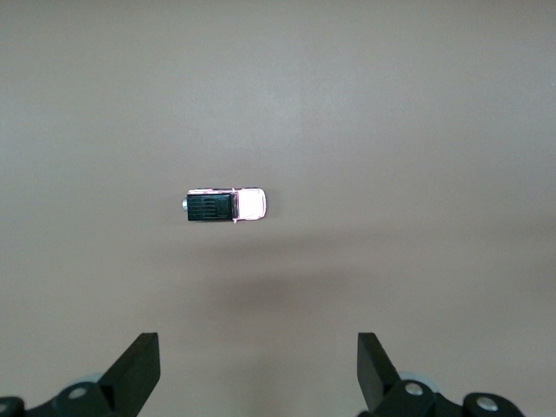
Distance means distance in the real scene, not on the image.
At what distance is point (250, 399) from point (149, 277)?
0.29 metres

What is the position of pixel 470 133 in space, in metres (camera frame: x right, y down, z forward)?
(0.315, -0.131, 0.554)

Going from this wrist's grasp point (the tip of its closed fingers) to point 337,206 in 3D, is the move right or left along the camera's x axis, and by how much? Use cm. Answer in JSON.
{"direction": "right", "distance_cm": 10.7}

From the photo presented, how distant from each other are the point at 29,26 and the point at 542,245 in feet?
3.04

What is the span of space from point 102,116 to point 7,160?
0.591 feet

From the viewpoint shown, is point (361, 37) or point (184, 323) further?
point (184, 323)

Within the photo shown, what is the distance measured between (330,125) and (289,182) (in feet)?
0.38

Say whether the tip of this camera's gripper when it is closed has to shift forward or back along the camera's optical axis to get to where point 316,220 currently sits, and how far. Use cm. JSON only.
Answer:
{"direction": "forward", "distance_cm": 41.2}

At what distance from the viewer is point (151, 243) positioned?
1.913ft

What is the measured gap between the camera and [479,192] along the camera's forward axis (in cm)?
56.9

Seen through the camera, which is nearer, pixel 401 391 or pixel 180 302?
pixel 401 391

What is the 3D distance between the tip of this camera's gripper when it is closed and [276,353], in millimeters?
488

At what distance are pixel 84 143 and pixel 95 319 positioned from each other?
1.021 ft

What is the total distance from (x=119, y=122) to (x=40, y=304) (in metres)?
0.36

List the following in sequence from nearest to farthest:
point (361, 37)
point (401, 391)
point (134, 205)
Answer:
point (401, 391), point (361, 37), point (134, 205)

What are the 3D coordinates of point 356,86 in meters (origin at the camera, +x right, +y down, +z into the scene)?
(0.123, -0.204, 0.544)

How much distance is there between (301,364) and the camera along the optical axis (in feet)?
2.02

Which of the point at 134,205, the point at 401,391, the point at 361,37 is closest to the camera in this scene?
the point at 401,391

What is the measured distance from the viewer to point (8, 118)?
0.55 metres

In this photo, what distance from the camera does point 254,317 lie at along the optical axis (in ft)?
1.98

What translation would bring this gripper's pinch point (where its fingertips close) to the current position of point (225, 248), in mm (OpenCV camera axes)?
(-85, 0, 420)

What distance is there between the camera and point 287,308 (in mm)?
599

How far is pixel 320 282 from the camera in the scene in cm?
59.2

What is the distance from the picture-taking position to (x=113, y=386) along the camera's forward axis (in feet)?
0.37

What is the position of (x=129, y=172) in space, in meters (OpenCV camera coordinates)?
(-0.256, -0.067, 0.565)

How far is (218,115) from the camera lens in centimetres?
55.1
